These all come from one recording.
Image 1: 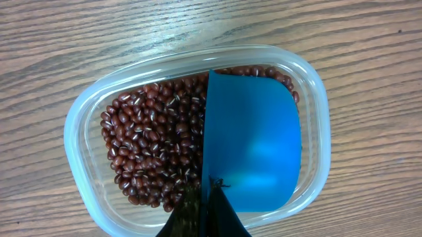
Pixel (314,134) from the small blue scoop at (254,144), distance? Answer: 5.8 cm
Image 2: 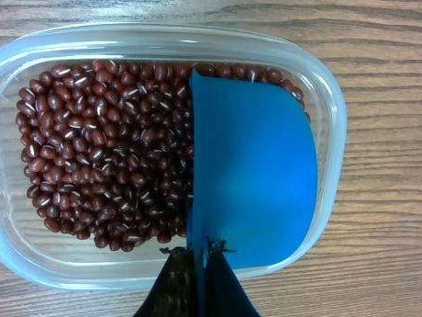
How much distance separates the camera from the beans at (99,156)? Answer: 13.3 cm
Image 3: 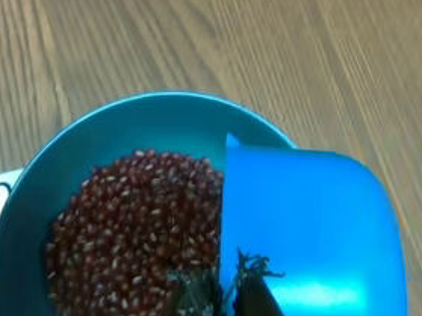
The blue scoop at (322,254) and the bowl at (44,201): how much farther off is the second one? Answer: 16.4 cm
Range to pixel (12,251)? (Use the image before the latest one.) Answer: 12.9 cm
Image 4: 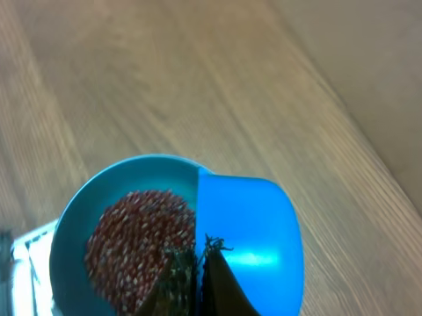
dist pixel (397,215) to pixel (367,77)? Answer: 19.4 cm
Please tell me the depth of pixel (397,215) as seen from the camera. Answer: 39.5 cm
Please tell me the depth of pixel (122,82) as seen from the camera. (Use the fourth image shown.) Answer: 39.0 cm
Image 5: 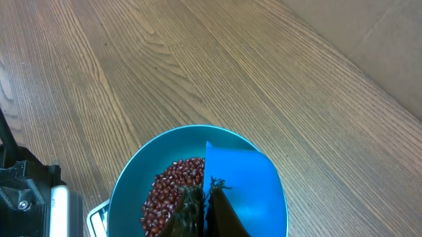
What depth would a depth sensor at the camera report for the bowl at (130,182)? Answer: 23.2 cm
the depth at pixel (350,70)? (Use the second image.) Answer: 20.0 cm
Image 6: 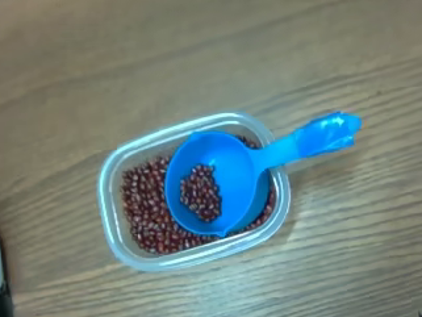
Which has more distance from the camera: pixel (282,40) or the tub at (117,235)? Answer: pixel (282,40)
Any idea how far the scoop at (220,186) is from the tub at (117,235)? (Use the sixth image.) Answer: 10.3 cm
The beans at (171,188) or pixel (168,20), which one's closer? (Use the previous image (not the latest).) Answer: the beans at (171,188)
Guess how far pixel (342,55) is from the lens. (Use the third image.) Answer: 38.8 cm
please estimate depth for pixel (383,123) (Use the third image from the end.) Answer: 39.7 cm
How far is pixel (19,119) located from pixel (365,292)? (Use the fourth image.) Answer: 48.5 cm
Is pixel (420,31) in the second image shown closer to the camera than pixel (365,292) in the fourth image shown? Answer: yes
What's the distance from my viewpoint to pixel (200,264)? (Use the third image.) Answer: 28.7 cm
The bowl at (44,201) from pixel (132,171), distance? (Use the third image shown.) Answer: 5.2 cm
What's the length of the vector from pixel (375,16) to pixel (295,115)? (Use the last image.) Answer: 13.4 cm
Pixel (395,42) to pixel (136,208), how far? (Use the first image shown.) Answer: 29.5 cm
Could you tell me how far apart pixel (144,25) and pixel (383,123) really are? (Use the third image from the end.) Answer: 37.2 cm
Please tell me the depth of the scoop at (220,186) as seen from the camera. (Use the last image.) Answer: 40.3 cm
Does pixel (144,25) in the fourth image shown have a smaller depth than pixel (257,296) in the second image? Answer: no
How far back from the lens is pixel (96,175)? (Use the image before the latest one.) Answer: 32.5 cm
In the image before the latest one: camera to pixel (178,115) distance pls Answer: 35.6 cm
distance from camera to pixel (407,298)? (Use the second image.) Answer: 29.4 cm
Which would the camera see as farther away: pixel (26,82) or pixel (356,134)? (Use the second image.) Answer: pixel (356,134)
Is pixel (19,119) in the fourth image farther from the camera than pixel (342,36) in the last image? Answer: no
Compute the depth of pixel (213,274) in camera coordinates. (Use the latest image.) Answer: 41.2 cm
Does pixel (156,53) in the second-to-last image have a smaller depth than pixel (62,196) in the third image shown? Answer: no
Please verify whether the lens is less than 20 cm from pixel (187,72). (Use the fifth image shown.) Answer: no
